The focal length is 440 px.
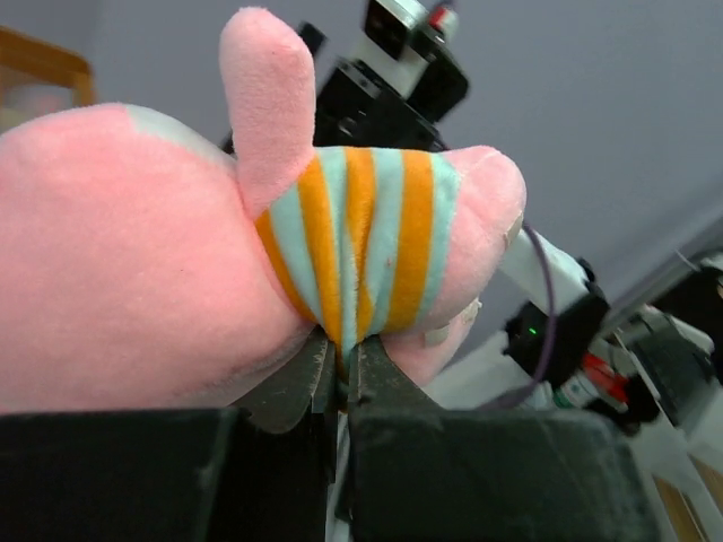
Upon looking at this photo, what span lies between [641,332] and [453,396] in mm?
498

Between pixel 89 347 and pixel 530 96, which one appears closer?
pixel 89 347

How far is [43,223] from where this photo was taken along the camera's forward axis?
99 mm

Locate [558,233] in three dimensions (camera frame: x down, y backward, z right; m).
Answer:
(-0.079, -0.785, 0.346)

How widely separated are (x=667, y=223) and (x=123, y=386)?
0.870 m

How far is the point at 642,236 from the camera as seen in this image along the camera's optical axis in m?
0.766

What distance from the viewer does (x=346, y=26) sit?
67.4 centimetres

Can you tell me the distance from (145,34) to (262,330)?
32.96 inches

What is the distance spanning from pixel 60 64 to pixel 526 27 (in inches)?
24.05

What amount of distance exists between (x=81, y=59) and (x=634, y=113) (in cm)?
76.1

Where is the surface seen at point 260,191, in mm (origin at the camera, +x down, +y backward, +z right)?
(-23, -117, -28)

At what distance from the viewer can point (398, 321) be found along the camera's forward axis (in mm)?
125

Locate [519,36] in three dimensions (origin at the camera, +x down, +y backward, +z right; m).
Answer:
(-0.355, -0.645, 0.227)

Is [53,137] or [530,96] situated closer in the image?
[53,137]

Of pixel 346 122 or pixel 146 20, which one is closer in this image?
pixel 346 122

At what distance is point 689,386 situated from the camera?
32.23 inches

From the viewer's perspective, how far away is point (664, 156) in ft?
2.284

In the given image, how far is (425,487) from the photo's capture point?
0.099 feet

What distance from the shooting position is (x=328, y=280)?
0.115 metres

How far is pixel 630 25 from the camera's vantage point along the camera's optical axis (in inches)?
24.31

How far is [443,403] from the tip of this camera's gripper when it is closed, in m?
0.479

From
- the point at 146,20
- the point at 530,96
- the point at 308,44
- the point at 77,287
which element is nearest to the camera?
the point at 77,287

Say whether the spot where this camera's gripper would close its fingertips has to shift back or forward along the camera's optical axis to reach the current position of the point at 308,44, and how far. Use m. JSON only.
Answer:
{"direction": "forward", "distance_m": 0.198}

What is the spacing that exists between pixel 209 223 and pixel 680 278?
34.75 inches

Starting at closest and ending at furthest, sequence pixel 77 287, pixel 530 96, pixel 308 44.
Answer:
pixel 77 287 < pixel 308 44 < pixel 530 96

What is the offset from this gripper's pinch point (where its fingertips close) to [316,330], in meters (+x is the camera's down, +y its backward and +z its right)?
(-0.001, 0.022, -0.008)

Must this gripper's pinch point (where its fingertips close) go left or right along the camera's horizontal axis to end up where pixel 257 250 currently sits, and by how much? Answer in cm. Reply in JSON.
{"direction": "left", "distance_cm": 2.3}
